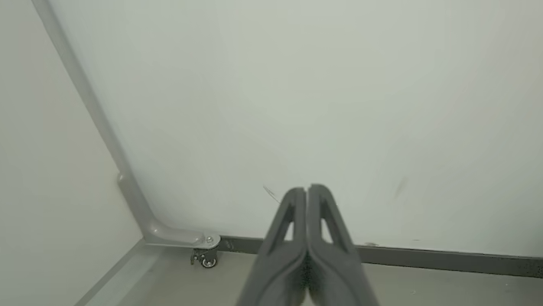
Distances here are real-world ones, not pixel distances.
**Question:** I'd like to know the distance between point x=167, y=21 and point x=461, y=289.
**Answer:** Roughly 67.7 cm.

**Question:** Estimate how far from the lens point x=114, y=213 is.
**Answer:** Roughly 82.4 cm.

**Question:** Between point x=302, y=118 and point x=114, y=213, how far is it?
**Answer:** Roughly 47.0 cm.

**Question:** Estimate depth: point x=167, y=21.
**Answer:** Roughly 65.3 cm.

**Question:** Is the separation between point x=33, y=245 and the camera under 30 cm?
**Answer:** No.

